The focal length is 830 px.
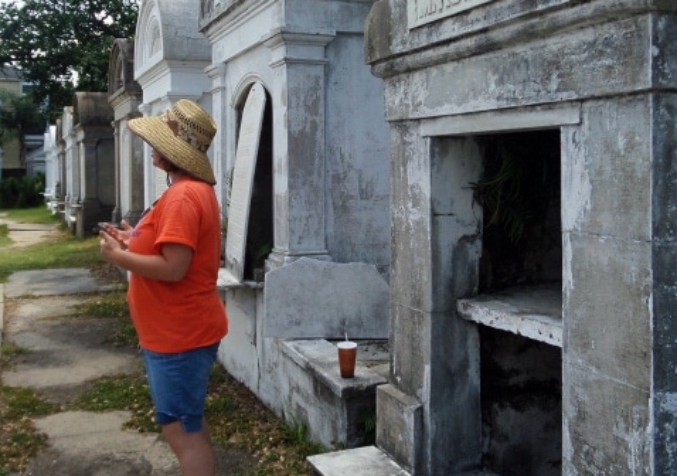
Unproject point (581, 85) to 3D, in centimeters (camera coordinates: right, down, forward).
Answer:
(64, -40, 216)

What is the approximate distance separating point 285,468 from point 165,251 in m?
1.74

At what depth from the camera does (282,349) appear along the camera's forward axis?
481 centimetres

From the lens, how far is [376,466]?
313 cm

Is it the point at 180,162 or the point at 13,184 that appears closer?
the point at 180,162

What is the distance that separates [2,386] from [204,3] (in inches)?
129

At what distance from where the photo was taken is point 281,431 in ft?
15.8

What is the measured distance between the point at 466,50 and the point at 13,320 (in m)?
7.23

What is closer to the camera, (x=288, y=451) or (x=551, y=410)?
(x=551, y=410)

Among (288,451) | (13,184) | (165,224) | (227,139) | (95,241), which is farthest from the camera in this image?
(13,184)

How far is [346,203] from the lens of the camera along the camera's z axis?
5.00 metres

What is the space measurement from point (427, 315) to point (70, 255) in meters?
12.1

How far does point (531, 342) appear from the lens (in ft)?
10.6

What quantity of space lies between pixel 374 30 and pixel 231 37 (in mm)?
2911

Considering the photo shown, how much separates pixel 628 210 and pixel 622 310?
0.84 feet

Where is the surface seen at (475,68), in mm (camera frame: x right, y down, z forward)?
(437, -541, 2635)

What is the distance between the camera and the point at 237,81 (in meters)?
5.88

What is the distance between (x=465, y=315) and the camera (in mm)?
2944

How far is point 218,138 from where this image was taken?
20.5 feet

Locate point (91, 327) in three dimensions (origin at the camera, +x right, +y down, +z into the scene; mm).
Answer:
(-2428, 883, 8173)

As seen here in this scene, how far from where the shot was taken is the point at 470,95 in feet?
8.71

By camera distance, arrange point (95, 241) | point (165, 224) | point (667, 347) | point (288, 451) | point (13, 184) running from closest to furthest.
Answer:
point (667, 347)
point (165, 224)
point (288, 451)
point (95, 241)
point (13, 184)

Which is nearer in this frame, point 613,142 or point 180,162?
point 613,142
